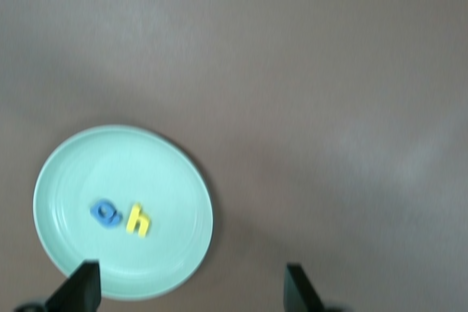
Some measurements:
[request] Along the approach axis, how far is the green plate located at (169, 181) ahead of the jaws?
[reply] Approximately 18.9cm
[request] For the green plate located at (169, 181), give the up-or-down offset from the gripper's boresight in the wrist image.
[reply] Up by 2.2cm
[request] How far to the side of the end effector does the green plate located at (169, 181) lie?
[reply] Left by 3.7cm
